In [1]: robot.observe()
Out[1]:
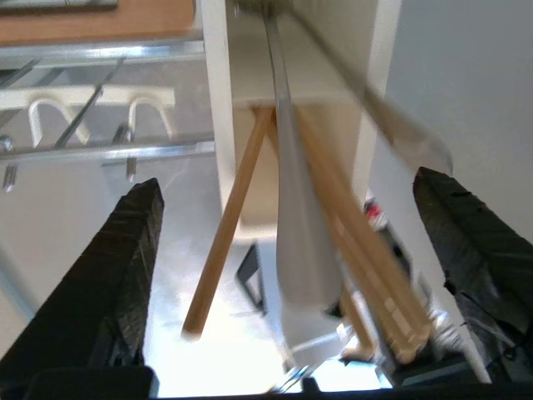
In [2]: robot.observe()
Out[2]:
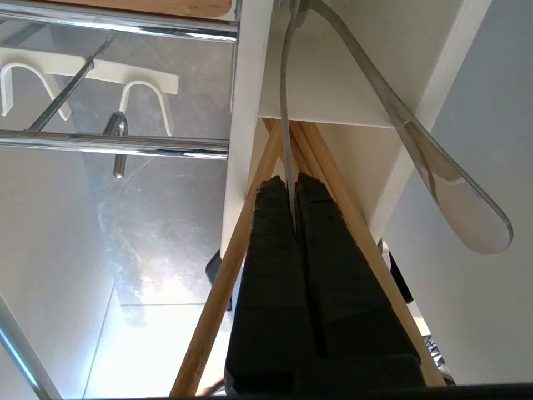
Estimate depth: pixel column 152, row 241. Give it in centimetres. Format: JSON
{"result_cm": 96.7}
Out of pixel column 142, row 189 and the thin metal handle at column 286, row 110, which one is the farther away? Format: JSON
{"result": "pixel column 142, row 189"}
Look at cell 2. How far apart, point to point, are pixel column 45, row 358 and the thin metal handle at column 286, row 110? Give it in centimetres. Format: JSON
{"result_cm": 60.6}
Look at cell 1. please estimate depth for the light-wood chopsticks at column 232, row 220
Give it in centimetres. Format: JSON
{"result_cm": 16.3}
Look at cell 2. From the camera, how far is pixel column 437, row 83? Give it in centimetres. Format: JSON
{"result_cm": 13.7}
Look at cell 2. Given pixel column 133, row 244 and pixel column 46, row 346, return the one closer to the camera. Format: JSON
{"result": "pixel column 46, row 346"}
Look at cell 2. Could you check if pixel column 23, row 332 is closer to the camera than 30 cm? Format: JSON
{"result": false}
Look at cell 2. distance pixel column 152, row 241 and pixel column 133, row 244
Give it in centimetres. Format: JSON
{"result_cm": 5.5}
